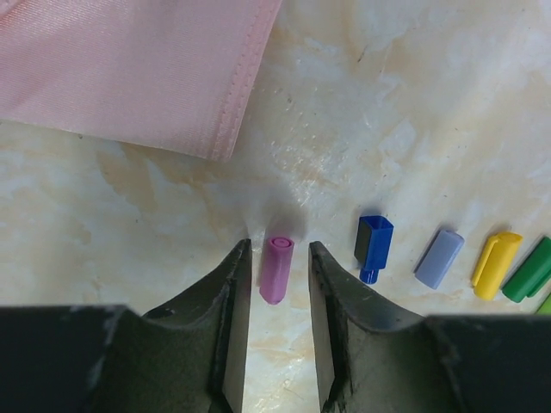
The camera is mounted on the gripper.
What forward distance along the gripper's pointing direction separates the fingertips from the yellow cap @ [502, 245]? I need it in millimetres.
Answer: 19 millimetres
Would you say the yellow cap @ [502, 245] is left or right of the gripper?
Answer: Right
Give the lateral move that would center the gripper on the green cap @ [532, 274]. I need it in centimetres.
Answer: Right by 14.7 centimetres
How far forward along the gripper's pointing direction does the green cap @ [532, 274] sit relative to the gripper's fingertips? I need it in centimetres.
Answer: 1.5 centimetres
